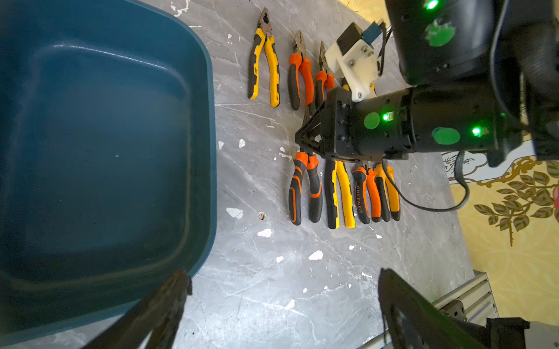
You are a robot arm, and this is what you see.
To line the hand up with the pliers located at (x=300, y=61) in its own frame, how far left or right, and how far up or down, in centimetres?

Move 3.4 cm right and 9.1 cm up.

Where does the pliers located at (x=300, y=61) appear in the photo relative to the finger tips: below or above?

In the photo, the pliers located at (x=300, y=61) is above the finger tips.

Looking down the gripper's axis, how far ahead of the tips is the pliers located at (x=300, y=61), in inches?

13.2 in in the pointing direction.

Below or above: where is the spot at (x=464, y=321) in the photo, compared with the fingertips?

In the photo, the spot at (x=464, y=321) is below the fingertips.

